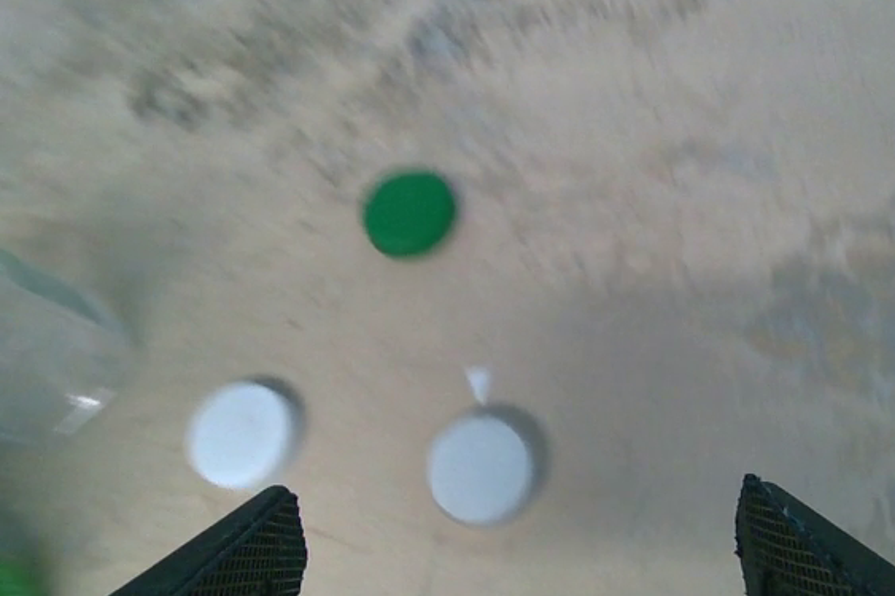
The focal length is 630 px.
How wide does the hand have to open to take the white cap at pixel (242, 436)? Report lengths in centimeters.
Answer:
Approx. 4.2 centimeters
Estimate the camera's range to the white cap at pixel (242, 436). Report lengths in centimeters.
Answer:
Approx. 23.2 centimeters
